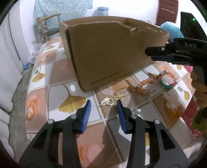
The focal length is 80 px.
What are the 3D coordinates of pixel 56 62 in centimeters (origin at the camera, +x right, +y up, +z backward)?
(-14.3, 5.9, -20.7)

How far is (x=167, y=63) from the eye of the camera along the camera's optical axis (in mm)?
229

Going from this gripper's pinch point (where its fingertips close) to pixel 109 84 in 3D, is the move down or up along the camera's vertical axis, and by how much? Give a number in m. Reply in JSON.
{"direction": "up", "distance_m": 0.030}

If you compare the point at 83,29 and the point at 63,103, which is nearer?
the point at 83,29

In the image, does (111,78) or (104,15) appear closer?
(111,78)

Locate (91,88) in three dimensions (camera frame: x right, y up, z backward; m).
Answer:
(-0.023, -0.013, -0.142)

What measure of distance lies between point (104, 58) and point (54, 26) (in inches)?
75.41

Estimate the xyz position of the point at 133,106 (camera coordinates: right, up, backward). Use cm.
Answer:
(5.3, -4.3, -12.8)

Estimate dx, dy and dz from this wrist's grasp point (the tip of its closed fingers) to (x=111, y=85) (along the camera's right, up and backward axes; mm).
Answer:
(16, 27, -25)

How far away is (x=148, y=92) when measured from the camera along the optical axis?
0.483ft

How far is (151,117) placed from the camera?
11.2cm

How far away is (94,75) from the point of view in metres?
0.119

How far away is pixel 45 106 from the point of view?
11.8 cm

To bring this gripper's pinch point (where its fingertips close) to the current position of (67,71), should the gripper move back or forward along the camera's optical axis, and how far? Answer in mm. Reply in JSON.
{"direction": "forward", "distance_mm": 51}

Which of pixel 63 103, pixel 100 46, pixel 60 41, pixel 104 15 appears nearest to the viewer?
pixel 100 46

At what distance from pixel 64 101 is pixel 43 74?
121 millimetres

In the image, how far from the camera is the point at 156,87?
0.155 metres

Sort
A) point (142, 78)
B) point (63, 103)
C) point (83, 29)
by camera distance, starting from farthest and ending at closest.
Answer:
point (142, 78)
point (63, 103)
point (83, 29)

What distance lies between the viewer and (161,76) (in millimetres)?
178

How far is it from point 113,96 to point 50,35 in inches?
48.04

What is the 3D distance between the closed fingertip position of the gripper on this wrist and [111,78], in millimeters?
49

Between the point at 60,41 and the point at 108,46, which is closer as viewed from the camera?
the point at 108,46

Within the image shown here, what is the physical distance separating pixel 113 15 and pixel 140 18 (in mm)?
909

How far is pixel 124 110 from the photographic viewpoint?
92 millimetres

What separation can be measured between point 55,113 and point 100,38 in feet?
0.445

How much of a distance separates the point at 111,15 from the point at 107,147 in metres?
2.108

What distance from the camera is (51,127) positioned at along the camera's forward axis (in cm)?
5.6
